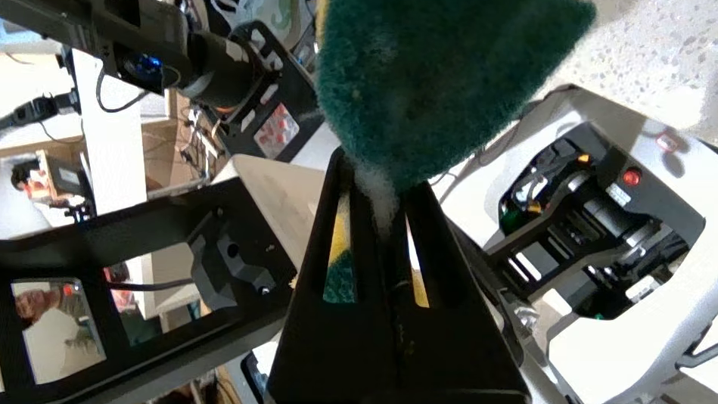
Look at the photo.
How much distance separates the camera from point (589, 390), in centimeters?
106.3 cm
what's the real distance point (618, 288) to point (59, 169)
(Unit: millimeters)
2580 mm
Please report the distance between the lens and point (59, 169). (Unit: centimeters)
247.5 cm
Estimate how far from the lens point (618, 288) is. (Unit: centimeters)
106.5 cm
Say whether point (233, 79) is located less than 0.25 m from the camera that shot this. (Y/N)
N
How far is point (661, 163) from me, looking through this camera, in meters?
0.845 m
